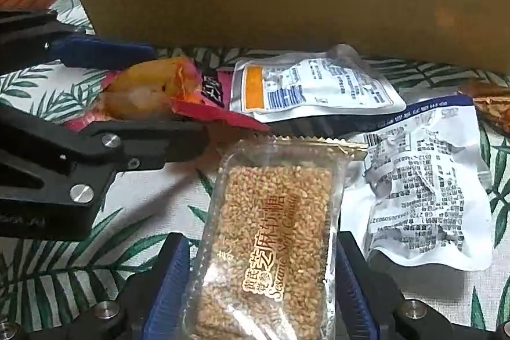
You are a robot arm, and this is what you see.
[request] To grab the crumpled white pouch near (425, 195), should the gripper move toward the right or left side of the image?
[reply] right
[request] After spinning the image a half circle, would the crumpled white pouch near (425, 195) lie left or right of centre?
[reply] left
